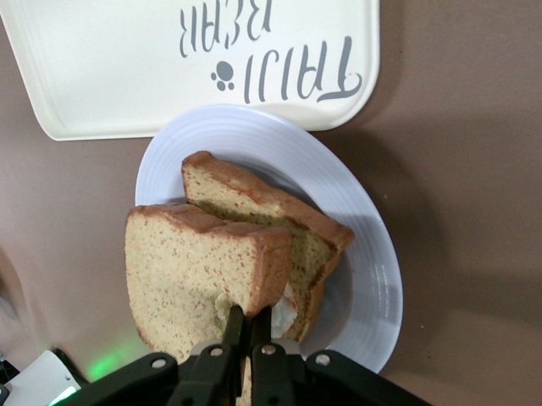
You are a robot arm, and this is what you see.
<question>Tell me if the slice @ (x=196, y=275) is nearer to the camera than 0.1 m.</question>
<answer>No.</answer>
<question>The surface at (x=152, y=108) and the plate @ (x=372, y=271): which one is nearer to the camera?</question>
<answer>The plate @ (x=372, y=271).</answer>
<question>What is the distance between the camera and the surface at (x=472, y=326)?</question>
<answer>0.188 m.</answer>
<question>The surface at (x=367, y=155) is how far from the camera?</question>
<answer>0.190 m.</answer>
